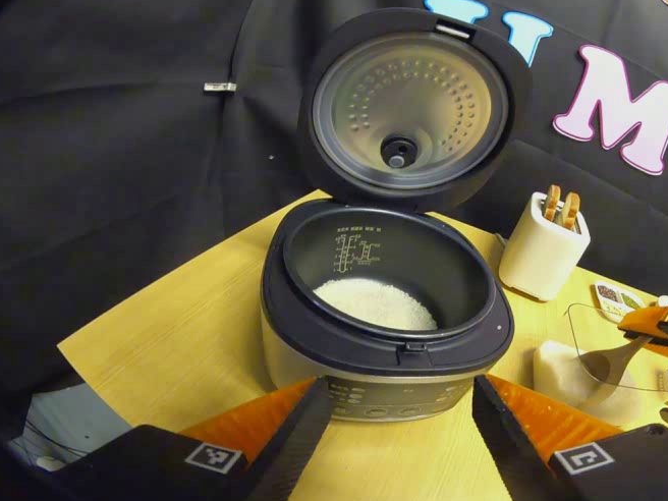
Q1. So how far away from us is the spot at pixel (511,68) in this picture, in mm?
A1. 225 millimeters or so.

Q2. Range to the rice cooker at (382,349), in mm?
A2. 214 millimeters or so.

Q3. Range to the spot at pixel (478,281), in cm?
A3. I'd estimate 30.2 centimeters.

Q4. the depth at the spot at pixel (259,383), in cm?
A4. Around 31.6 centimeters.

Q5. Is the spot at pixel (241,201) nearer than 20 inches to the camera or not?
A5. No.

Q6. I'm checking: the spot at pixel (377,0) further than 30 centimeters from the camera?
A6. Yes.

